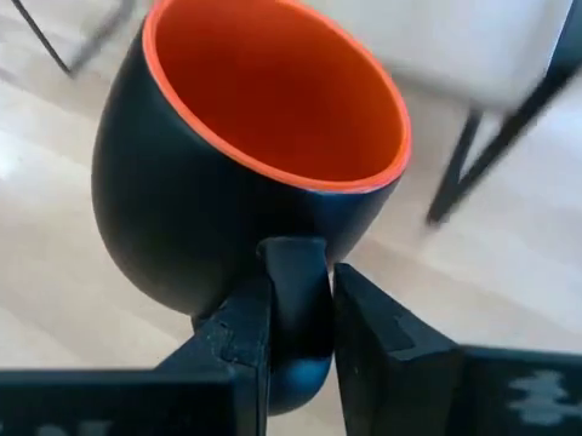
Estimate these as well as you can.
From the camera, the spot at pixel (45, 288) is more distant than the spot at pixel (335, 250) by 21.0 centimeters.
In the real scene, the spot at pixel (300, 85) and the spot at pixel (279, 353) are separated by 9.5 centimeters, point to point.
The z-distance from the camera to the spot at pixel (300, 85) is 14.2 centimeters.
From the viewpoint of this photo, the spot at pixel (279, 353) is 8.5 centimeters away.
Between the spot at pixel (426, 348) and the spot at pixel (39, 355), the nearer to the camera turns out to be the spot at pixel (426, 348).
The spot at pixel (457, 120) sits 36.9 centimeters from the camera.
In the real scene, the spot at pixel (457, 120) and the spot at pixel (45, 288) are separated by 39.1 centimeters, point to point.
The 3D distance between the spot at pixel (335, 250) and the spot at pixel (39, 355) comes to 30.1 centimeters.
